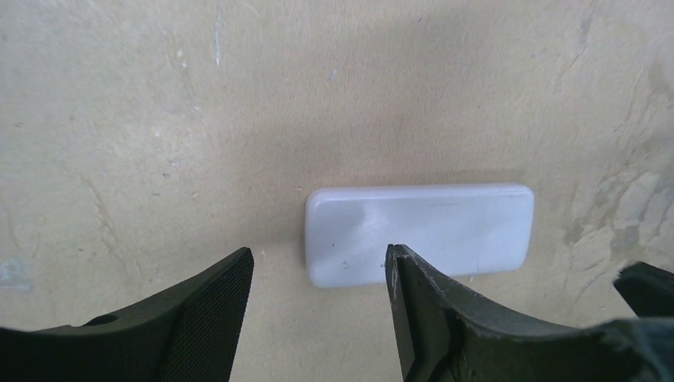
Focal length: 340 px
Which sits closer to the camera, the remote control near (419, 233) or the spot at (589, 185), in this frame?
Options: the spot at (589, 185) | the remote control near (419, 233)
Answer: the remote control near (419, 233)
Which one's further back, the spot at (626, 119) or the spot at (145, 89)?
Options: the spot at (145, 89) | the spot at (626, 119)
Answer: the spot at (626, 119)
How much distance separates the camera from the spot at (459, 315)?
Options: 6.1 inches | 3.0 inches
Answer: 3.0 inches
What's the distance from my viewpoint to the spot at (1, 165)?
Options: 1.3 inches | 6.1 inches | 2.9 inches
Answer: 6.1 inches
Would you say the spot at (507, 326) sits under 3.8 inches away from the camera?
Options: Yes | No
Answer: Yes
